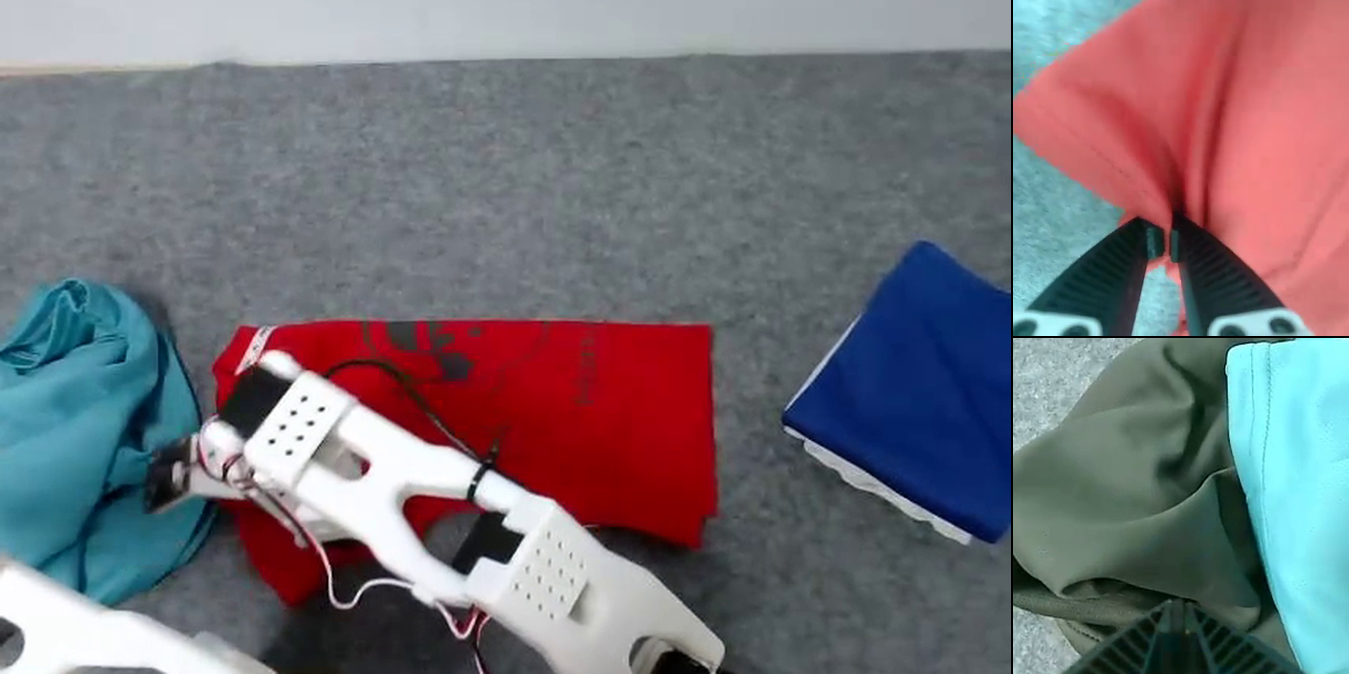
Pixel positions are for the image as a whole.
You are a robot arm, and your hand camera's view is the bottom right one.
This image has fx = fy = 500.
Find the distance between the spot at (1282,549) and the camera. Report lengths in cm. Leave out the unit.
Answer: 19.1
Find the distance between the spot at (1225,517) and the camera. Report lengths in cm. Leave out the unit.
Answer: 20.8
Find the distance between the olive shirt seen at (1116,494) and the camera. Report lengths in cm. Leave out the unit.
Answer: 19.9
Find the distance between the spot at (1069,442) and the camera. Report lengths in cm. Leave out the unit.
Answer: 20.9
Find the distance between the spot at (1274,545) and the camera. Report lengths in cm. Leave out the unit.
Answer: 19.4
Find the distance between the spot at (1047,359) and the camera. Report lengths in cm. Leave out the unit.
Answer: 30.7
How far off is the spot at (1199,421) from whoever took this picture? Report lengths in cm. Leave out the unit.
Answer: 23.1
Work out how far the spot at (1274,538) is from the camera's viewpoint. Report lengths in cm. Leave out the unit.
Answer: 19.4
